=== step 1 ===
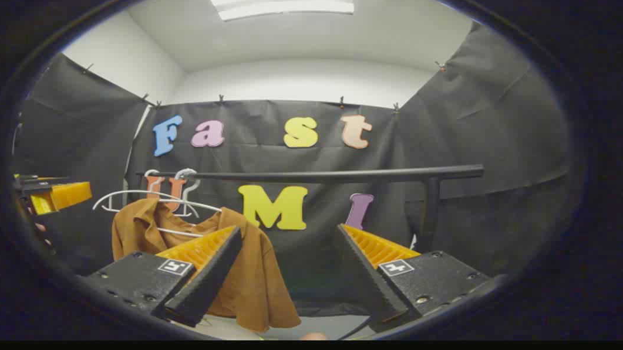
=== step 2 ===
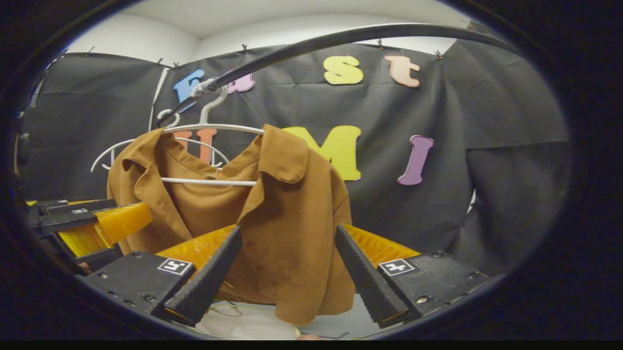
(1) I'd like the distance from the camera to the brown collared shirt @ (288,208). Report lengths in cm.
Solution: 24.5cm
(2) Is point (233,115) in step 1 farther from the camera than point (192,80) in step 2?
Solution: yes
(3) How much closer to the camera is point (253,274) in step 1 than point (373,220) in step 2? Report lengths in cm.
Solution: 48.3cm
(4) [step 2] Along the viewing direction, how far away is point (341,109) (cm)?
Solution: 74.5cm
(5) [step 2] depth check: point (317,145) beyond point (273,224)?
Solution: yes
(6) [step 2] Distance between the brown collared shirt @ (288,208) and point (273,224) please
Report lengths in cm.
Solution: 3.6cm
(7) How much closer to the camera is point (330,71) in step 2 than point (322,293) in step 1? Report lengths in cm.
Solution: 16.8cm
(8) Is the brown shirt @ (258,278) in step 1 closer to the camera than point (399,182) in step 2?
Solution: yes
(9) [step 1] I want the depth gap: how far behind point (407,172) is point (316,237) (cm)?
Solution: 73.6cm
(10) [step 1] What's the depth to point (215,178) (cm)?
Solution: 29.5cm
